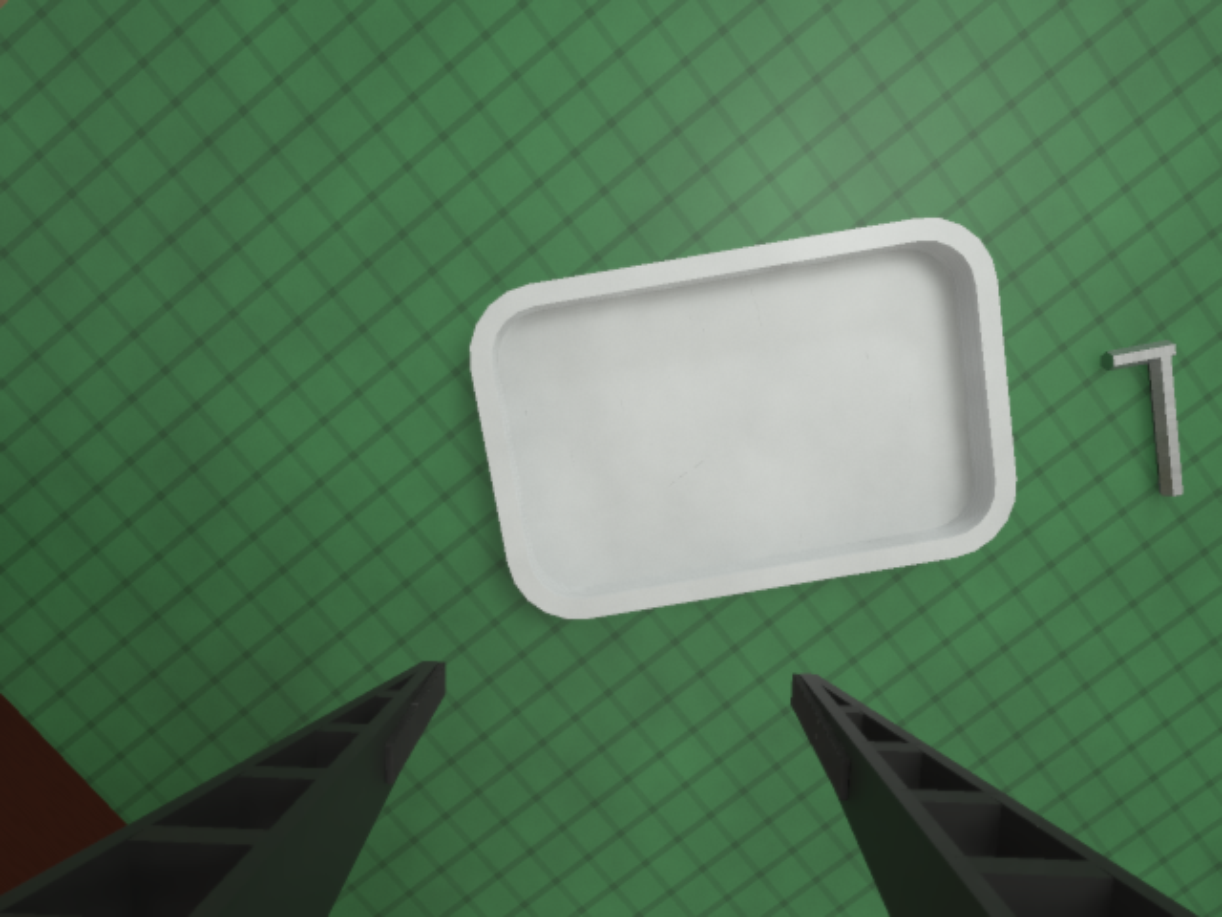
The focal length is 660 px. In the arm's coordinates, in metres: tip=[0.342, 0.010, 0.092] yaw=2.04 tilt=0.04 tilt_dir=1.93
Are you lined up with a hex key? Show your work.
Hex key: at (1159, 405)
Spot straight below the gripper: (611, 558)
Gap right in the image ≈ 0.208 m
Gap up in the image ≈ 0.064 m
Image right, in the arm's axes = (cos(yaw), sin(yaw)) = (cos(2.04), sin(2.04)) = (-0.452, 0.892)
Image up, in the arm's axes = (-sin(yaw), cos(yaw)) = (-0.892, -0.452)
Move = gap right × image right + gap up × image up = 0.208 × (-0.452, 0.892) + 0.064 × (-0.892, -0.452) = (-0.151, 0.157) m
New position = tip + move = (0.342, 0.010) + (-0.151, 0.157) = (0.191, 0.167) m
Distance to move = √((-0.151)² + 0.157²) = 0.218 m
Lined up (within 0.02 m)? 0.218 ≥ 0.02, so no
